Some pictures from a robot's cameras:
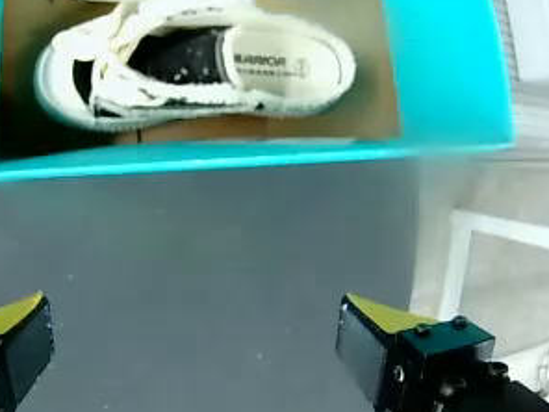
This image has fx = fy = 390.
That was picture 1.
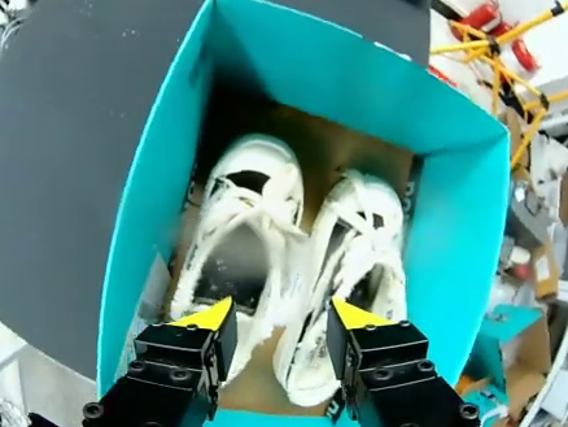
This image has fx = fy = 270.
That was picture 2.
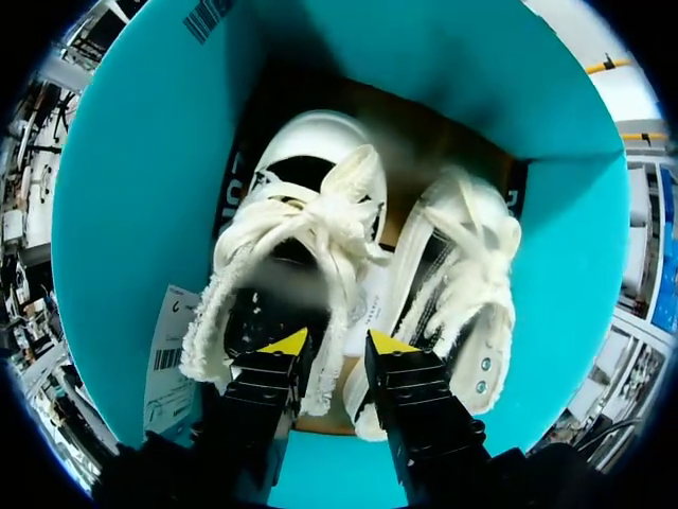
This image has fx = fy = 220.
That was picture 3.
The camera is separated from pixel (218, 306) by 8.6 cm.
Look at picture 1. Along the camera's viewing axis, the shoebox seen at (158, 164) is 18.5 cm out.
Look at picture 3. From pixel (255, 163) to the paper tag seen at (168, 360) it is 16.1 cm.
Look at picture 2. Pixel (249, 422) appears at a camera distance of 26.5 cm.
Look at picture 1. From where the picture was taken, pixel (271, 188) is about 35.8 cm away.
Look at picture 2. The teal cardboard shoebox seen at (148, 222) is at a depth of 16.6 cm.
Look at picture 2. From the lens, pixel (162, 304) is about 24.3 cm away.
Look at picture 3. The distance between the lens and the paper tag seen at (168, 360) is 9.8 cm.
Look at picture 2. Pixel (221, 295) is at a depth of 20.3 cm.
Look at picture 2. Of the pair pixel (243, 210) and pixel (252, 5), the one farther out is pixel (243, 210).
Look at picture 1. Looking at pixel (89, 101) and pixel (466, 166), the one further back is pixel (466, 166).
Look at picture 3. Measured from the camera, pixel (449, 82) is 11.4 cm away.
